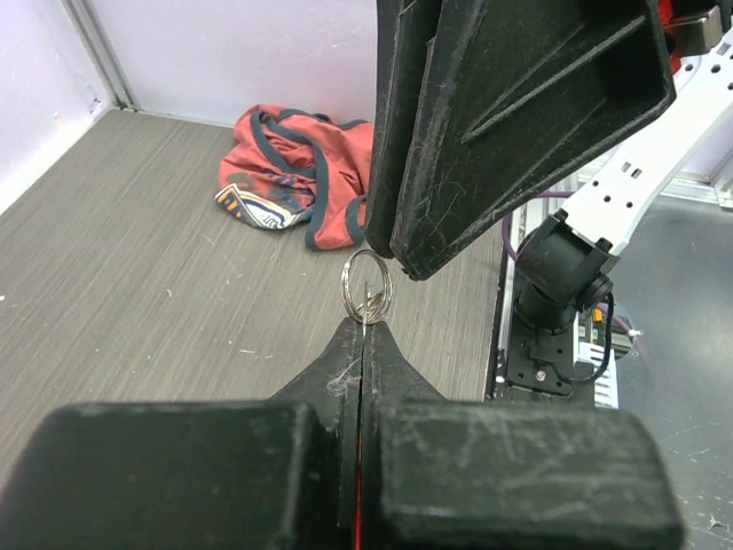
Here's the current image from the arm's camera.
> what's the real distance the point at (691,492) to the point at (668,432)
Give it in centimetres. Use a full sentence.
The point at (691,492) and the point at (668,432) sit about 5.5 cm from each other.
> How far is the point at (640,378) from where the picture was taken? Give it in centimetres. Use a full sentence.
The point at (640,378) lies at roughly 48.4 cm from the camera.
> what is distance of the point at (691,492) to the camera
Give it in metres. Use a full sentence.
Measured from the camera, the point at (691,492) is 0.416 m away.
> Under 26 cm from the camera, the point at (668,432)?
no
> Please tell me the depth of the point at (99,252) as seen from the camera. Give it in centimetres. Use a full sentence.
The distance from the camera to the point at (99,252) is 59.6 cm.
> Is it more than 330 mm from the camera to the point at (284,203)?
yes
